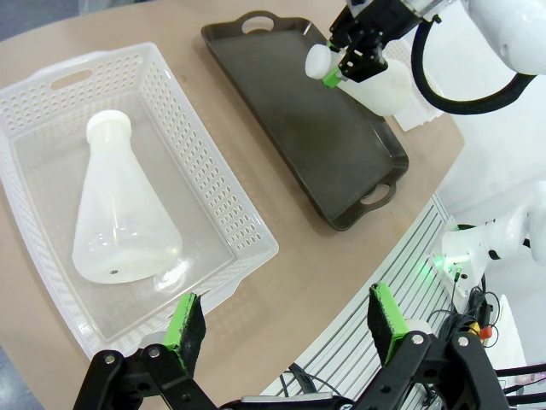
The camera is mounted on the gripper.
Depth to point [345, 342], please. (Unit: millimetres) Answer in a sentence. The range from the camera to point [345, 342] is 575 mm.
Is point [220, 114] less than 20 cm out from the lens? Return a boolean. False
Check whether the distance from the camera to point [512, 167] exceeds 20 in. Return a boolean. True
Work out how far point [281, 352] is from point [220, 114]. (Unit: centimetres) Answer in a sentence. Point [281, 352] and point [220, 114] are 33.2 cm apart.
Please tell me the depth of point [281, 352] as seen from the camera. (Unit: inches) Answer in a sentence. The estimated depth of point [281, 352] from the camera is 14.2 in.
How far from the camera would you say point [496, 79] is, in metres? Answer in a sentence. Point [496, 79] appears at a camera distance of 1.047 m.
